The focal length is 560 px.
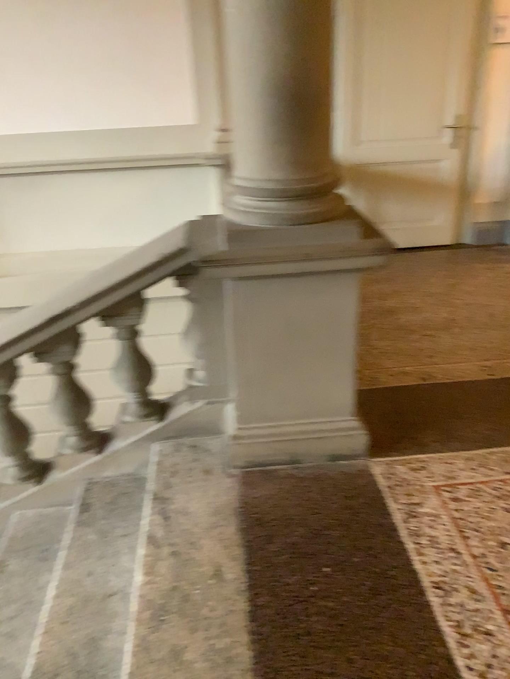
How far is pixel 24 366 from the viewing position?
2352 millimetres

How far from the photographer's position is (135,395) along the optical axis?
2457 mm

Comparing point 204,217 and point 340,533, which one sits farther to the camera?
point 204,217

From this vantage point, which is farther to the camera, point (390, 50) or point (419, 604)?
point (390, 50)

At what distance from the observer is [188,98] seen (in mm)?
4398

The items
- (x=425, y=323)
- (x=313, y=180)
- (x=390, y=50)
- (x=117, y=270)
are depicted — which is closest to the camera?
(x=313, y=180)

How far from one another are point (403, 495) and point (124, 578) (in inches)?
41.4

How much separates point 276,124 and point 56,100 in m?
3.18

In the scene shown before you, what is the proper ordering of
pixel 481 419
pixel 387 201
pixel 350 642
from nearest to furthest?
1. pixel 350 642
2. pixel 481 419
3. pixel 387 201

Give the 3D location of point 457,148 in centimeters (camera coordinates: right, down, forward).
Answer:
(166, -150, 461)

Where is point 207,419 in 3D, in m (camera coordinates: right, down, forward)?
(-0.21, 0.38, 2.49)

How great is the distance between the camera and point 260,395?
2.21m

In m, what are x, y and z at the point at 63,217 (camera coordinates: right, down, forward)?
(-1.58, -0.96, 4.71)

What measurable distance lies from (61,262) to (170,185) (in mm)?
1138

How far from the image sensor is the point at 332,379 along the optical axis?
2.19 meters

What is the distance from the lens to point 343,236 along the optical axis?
6.40 ft

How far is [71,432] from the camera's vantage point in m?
2.55

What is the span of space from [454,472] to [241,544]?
0.89 meters

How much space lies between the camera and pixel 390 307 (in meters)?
3.74

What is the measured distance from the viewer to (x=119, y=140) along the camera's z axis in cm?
449

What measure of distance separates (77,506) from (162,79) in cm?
329

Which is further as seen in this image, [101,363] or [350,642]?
[101,363]

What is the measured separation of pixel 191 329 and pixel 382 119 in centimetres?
300
